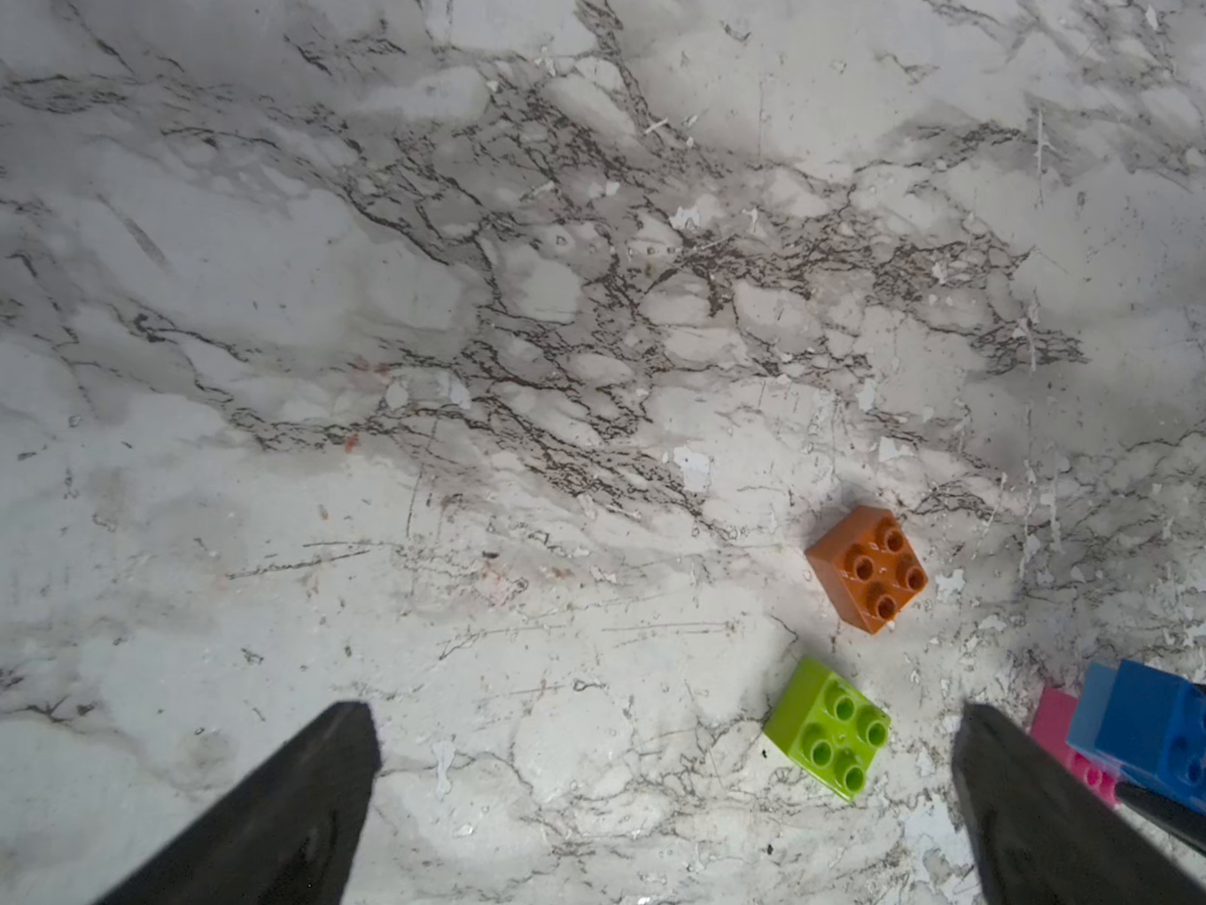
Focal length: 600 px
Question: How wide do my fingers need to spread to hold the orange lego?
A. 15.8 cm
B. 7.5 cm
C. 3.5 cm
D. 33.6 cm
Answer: C

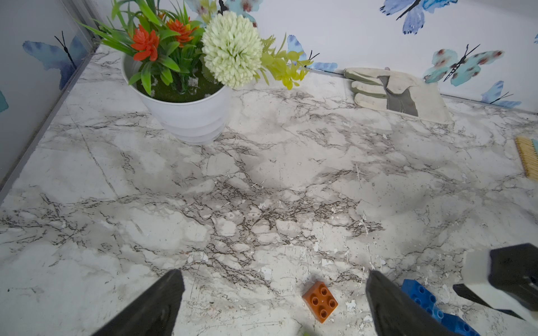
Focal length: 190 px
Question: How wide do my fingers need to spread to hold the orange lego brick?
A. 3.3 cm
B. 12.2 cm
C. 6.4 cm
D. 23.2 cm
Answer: A

